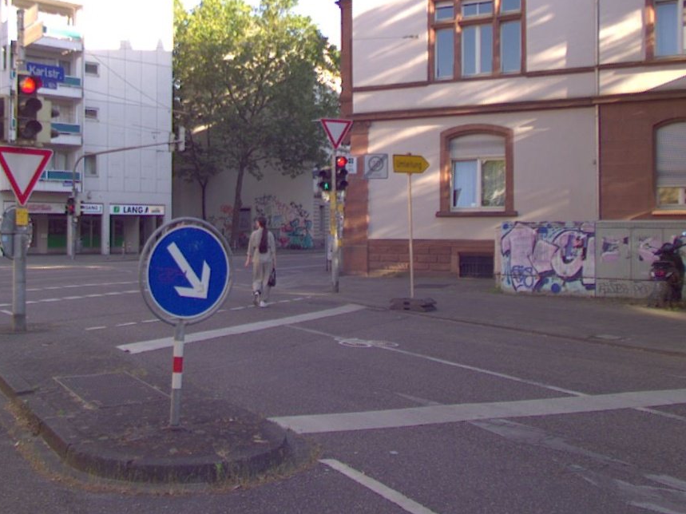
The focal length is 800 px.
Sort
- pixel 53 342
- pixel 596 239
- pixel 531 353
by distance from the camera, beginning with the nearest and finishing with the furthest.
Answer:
pixel 53 342
pixel 531 353
pixel 596 239

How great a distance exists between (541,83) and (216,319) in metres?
13.2

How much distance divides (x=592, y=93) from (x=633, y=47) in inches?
58.3

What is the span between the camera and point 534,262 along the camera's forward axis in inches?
723

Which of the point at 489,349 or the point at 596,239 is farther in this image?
the point at 596,239

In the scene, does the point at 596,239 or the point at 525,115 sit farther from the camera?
the point at 525,115

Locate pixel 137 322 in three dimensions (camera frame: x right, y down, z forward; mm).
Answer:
(-3273, 1007, 12472)

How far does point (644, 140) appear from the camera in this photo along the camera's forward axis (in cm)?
2147

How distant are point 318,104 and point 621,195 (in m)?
42.9

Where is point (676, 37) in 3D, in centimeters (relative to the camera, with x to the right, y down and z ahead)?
(859, -558, 2155)

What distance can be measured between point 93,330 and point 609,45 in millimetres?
16241

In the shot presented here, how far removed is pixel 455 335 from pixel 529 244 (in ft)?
22.8

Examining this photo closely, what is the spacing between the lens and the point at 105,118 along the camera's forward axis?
4841cm

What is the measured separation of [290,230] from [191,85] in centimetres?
1386

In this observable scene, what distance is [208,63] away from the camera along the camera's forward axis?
178 ft

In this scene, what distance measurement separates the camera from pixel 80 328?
1131 cm

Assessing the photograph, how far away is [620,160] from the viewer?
71.1ft

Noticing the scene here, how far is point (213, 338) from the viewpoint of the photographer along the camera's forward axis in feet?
34.7

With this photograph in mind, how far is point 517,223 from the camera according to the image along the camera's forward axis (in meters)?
18.5

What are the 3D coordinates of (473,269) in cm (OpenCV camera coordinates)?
(366, 33, 2349)

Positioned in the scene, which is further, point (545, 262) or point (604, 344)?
point (545, 262)

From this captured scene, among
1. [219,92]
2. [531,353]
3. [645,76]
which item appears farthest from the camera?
[219,92]

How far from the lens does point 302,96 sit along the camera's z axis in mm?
54801
